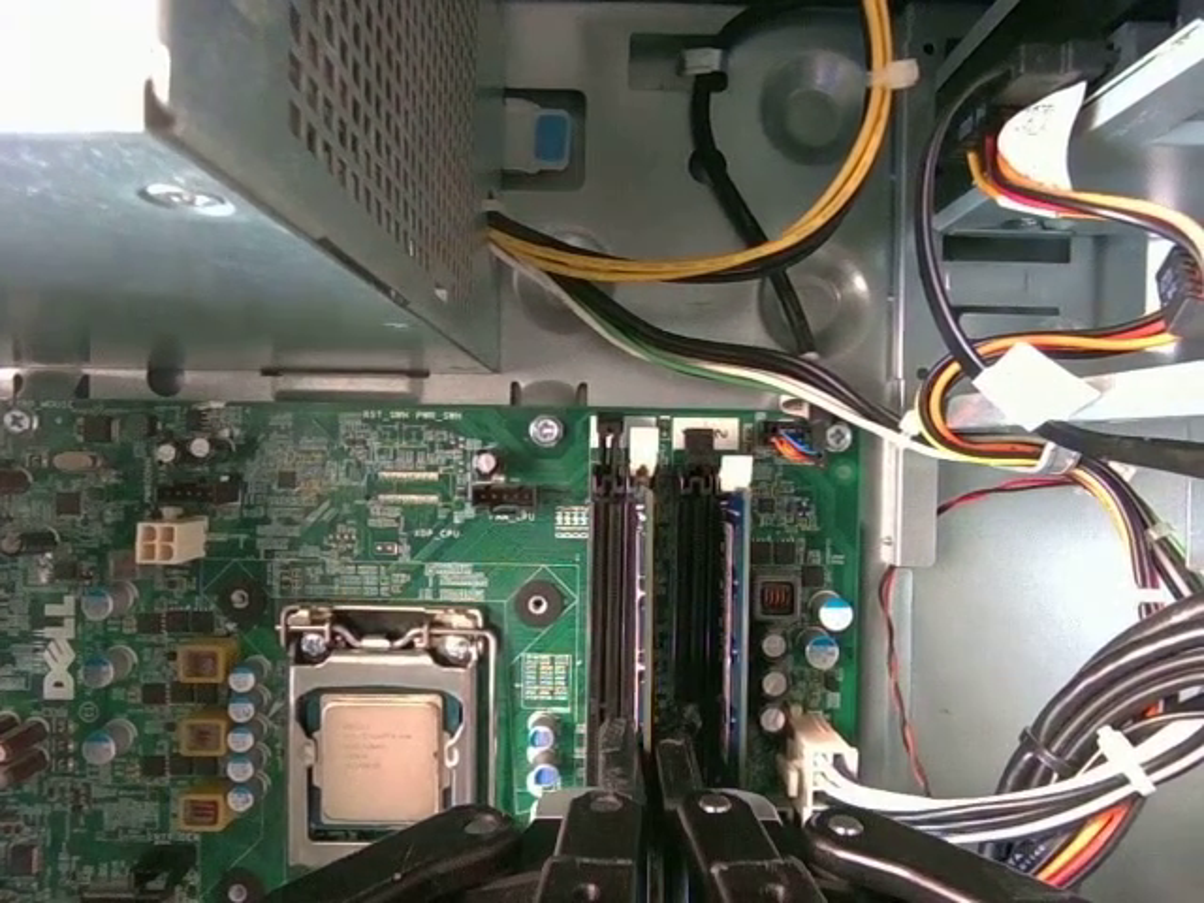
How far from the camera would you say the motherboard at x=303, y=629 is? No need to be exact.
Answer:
0.18 m
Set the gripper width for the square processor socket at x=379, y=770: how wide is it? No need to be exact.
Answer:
0.03 m
